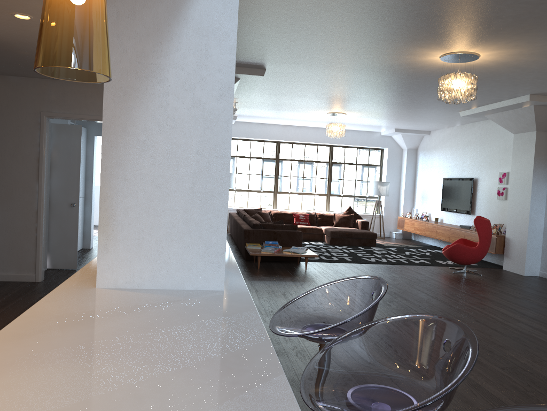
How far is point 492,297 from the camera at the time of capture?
6451 millimetres

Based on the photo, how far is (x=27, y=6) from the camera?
323 centimetres

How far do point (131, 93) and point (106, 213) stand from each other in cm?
57

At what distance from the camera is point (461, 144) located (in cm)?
1116

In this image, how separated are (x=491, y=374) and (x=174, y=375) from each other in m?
3.24

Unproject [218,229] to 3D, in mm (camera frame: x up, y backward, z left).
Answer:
(-115, -2302, 269)

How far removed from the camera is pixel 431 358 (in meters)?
1.48

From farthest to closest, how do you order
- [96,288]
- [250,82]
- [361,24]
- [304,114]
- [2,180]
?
1. [304,114]
2. [250,82]
3. [2,180]
4. [361,24]
5. [96,288]

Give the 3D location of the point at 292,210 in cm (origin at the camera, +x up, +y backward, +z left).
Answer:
(-14, -1343, -54)

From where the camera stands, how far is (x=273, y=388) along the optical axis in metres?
1.26

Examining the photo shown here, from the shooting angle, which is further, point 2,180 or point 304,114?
point 304,114

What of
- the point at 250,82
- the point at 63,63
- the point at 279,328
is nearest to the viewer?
the point at 63,63

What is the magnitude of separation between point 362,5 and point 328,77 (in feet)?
9.40

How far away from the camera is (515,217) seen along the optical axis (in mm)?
8672

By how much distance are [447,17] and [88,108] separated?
422 cm

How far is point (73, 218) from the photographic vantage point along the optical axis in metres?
6.68

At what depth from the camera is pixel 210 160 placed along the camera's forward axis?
7.47ft

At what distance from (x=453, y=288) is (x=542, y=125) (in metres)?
3.48

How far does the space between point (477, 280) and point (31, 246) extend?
21.6 ft

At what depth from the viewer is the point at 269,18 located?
4.63 metres

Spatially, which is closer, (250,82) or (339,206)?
(250,82)

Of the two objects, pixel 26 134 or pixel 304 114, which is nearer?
pixel 26 134

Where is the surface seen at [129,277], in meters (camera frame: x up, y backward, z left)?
(-0.34, -2.25, 0.68)
